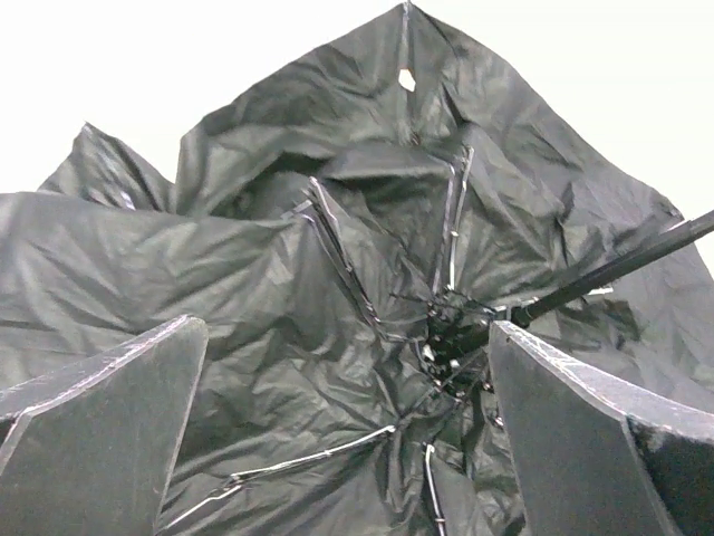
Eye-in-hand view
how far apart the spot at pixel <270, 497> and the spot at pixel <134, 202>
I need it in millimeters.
233 millimetres
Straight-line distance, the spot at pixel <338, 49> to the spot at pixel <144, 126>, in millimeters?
191 millimetres
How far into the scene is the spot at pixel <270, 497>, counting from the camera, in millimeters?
328 millimetres
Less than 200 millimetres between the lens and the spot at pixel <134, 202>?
Nope
